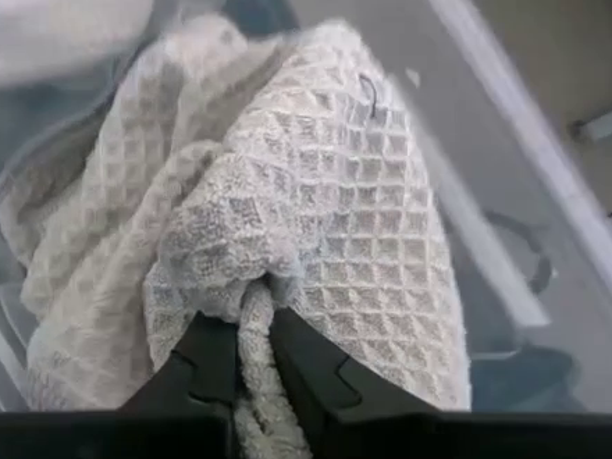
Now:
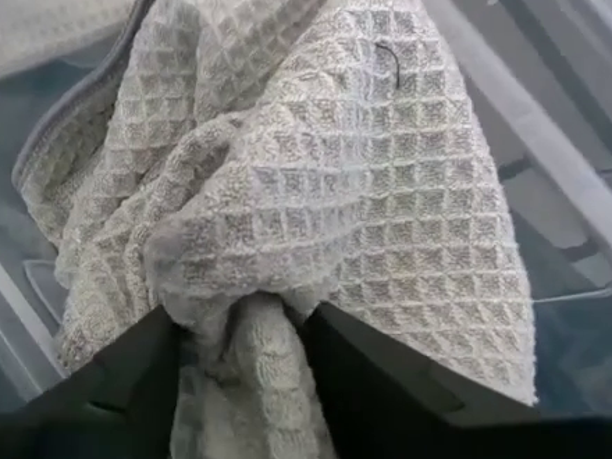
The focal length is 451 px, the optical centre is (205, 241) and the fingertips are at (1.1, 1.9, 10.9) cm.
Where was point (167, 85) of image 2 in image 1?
[146, 129]
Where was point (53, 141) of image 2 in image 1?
[32, 168]
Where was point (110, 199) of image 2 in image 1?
[84, 232]
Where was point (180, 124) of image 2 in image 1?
[154, 165]
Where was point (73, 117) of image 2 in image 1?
[56, 154]
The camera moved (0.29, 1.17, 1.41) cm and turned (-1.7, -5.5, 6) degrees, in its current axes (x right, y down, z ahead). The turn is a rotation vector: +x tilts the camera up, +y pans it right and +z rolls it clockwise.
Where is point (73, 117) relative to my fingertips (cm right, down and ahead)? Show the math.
Same point in image 1: (56, 154)
Lens distortion: small
Corrected for the turn = (56, 154) rotated by (1.7, 5.5, -6) degrees = (93, 156)
Shift in y = 156 - 117 = 39 px
Pixels from centre = 156 - 241 = -85 px
Depth = (focal length × move down - pixels from centre × move ahead) / shift = (451 × 1.17 - (-85) × 1.41) / 39 = (527.67 - (-119.85)) / 39 = 647.52 / 39 = 16.6 cm
Right of the camera = (x - centre x) × depth / focal length = (73 - 205) × 16.6 / 451 = -4.9 cm
Down from the camera = (y - centre y) × depth / focal length = (117 - 241) × 16.6 / 451 = -4.6 cm
Offset = (right, down, depth) - fingertips = (-4.9, -4.6, 16.6) - (1.1, 1.9, 10.9) = (-6.0, -6.5, 5.7) cm
Between the fingers? no
